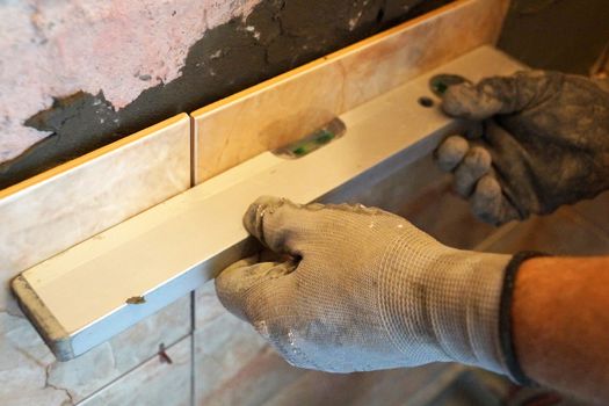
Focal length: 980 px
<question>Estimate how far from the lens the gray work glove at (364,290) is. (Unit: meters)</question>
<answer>The z-distance from the camera to the gray work glove at (364,290) is 0.618 meters.</answer>
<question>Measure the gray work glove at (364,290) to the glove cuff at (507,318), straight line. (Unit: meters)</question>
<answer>Measured in 3D, the distance from the gray work glove at (364,290) to the glove cuff at (507,318) is 0.095 meters.</answer>
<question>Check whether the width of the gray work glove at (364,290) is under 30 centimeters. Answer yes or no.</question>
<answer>Yes</answer>
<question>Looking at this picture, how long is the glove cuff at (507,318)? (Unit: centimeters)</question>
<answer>The true length of the glove cuff at (507,318), not its pixel size, is 7.3 centimeters.</answer>
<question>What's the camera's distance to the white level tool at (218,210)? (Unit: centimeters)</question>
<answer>In this image, the depth of the white level tool at (218,210) is roughly 68.1 centimeters.</answer>
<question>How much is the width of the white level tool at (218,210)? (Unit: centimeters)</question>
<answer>The span of the white level tool at (218,210) from edge to edge is 5.6 centimeters.</answer>
